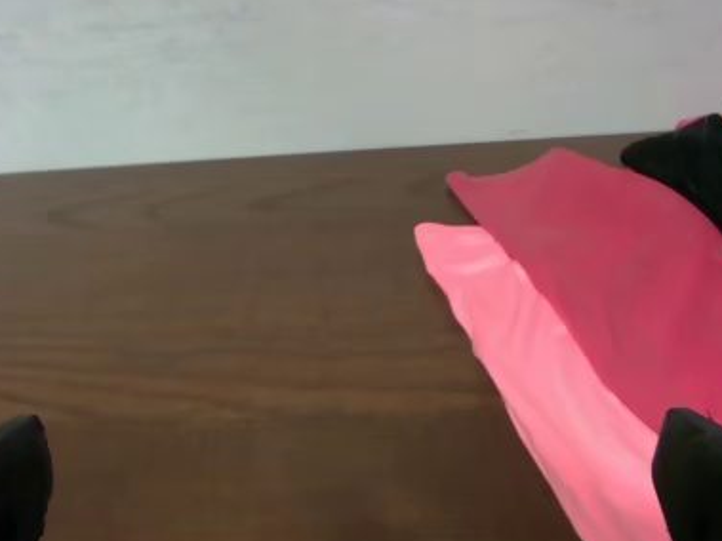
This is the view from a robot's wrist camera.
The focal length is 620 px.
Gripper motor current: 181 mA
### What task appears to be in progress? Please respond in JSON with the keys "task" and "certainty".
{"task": "handling or arranging pieces of fabric on a surface", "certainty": "moderate"}

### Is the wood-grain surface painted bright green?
No, it is dark brown.

### Can you tell if the spot at x=23, y=107 is closer to the camera than the spot at x=311, y=279?
No

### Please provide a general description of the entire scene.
The view shows a dark brown wood-grain surface with a pale, whitish area beyond its far edge. Pieces of pink and deeper reddish-pink fabric lie on the right side, with a black object at the upper right. Dark gripper tips are visible at the lower left and lower right edges.

### Which has the larger depth value, the point at x=602, y=319 or the spot at x=599, y=61? Tell me briefly.
The spot at x=599, y=61.

### Estimate, in the real 3D scene, the distance from the point at x=602, y=319 to the spot at x=509, y=450. Answer in a sentence.
I get 4.1 inches.

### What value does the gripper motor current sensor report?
The gripper motor current is reported as 181 mA.

